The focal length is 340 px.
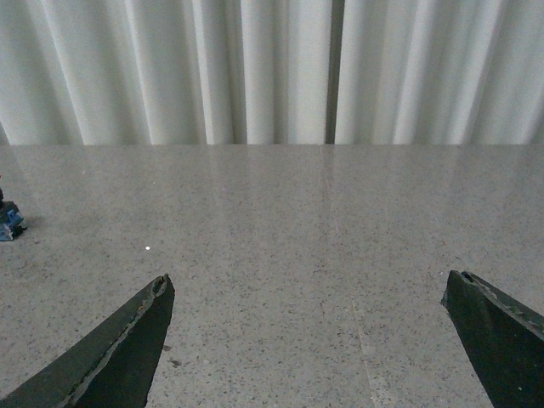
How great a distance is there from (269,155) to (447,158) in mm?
321

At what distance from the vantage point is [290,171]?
0.560 meters

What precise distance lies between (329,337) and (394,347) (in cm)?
5.1

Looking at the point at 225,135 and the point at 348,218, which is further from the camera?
the point at 225,135

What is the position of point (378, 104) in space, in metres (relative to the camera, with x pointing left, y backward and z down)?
(-0.207, -0.657, -0.201)

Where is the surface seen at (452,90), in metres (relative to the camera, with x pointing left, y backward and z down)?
(-0.341, -0.636, -0.223)

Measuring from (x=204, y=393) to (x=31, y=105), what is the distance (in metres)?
0.702

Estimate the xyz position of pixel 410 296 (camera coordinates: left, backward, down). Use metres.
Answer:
(-0.128, -0.312, 0.082)

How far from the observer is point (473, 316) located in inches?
3.46

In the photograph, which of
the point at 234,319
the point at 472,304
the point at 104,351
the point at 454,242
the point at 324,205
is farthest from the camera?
the point at 324,205

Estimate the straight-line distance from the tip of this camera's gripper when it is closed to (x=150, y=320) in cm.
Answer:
4.2

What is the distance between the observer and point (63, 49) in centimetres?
60.3

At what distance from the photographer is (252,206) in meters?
0.456

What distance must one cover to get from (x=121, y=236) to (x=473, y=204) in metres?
0.458

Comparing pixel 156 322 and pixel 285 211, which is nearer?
pixel 156 322

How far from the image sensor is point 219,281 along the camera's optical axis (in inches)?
13.03

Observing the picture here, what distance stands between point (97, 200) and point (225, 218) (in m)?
0.195

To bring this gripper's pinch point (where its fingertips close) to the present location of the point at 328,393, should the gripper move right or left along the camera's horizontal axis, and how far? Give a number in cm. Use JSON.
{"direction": "right", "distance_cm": 3.1}

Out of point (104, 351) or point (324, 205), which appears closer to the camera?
point (104, 351)

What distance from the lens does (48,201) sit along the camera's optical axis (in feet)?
1.569

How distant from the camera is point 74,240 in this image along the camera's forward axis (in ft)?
1.287

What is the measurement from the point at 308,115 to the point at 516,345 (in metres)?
0.621

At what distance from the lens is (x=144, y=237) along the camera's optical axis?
1.300 feet

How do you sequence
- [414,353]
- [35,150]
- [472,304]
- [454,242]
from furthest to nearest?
[35,150], [454,242], [414,353], [472,304]

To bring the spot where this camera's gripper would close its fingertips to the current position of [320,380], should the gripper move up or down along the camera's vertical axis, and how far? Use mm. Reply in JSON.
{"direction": "down", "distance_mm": 102}

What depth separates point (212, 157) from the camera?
61.7 centimetres

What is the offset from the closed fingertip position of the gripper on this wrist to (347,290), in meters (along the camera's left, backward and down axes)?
(-0.063, -0.219, 0.055)
